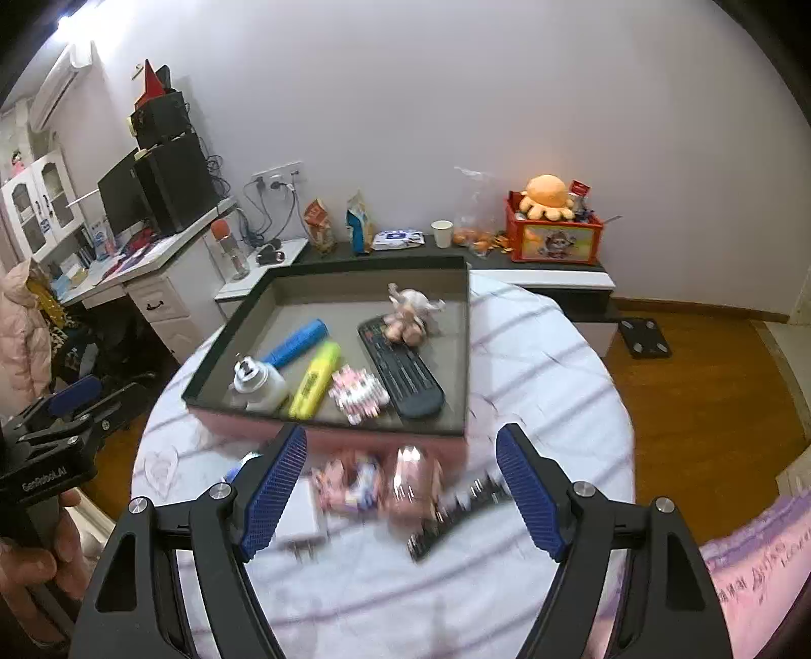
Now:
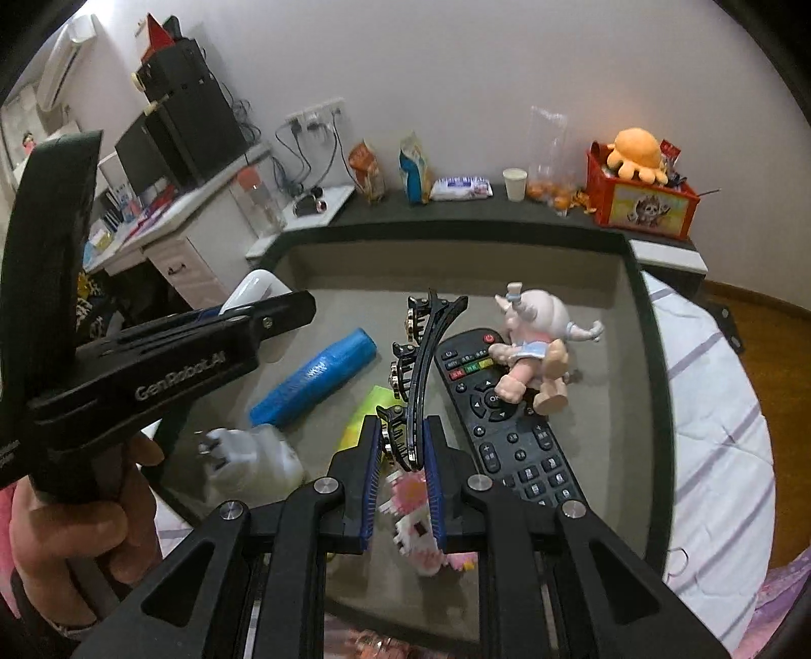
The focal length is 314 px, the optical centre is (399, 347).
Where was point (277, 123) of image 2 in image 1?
[245, 180]
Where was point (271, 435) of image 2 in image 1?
[272, 367]
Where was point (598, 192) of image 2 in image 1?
[513, 233]
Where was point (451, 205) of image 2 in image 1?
[388, 252]
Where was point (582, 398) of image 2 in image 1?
[441, 343]
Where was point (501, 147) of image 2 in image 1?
[431, 202]
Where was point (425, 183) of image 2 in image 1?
[367, 236]
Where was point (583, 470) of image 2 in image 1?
[439, 376]
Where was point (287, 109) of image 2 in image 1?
[254, 168]
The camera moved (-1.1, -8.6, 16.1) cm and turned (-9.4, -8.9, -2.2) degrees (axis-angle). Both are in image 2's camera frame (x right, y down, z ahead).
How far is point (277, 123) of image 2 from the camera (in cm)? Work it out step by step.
In image 1: (245, 180)
Lens distortion: too large to triangulate
Estimated depth ≈ 88.7 cm
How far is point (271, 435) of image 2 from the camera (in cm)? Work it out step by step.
In image 1: (272, 367)
Lens distortion: too large to triangulate
Estimated depth ≈ 16.6 cm
